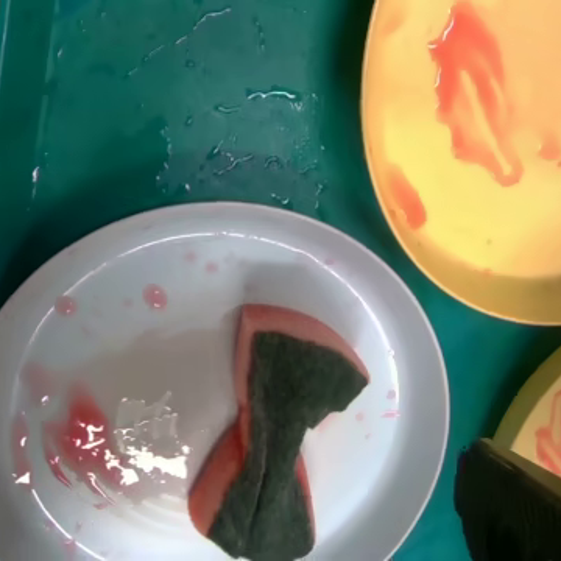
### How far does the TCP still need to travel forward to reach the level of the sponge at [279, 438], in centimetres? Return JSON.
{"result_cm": 6.7}

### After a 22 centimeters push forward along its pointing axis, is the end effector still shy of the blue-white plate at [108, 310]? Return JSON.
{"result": false}

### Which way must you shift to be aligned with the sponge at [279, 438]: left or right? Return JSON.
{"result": "right"}

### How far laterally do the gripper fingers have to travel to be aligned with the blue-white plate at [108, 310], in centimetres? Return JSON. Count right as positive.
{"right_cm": -4.1}

